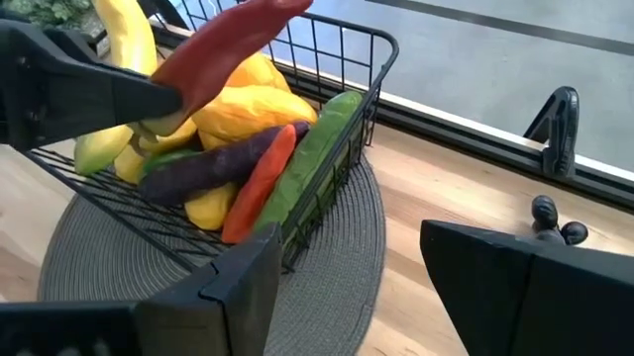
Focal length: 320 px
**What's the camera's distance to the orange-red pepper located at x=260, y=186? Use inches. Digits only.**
10.4

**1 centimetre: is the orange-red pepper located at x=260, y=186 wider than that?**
Yes

